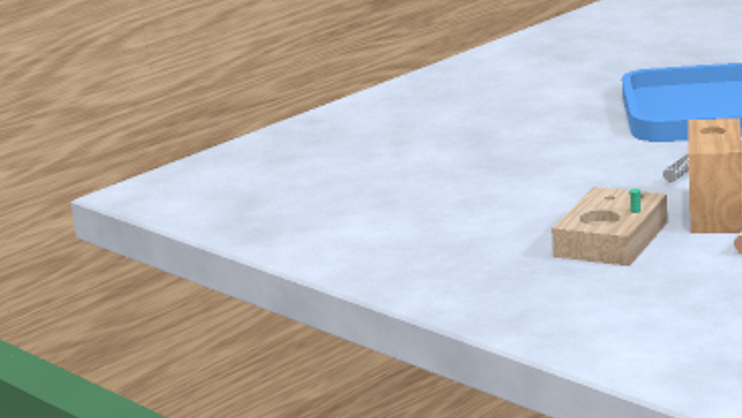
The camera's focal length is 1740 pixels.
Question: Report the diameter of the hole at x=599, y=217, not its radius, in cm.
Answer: 2.4 centimetres.

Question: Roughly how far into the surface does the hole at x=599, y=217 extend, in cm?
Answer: 0.7 centimetres.

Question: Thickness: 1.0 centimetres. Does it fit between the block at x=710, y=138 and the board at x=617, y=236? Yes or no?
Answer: Yes.

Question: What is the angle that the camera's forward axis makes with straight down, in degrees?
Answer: 68 degrees.

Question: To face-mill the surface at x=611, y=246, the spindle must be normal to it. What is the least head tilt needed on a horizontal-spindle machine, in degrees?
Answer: 1 degree.

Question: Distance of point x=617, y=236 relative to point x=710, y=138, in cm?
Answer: 9.5 centimetres.

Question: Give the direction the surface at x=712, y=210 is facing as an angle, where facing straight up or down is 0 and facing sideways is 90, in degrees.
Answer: 90 degrees.

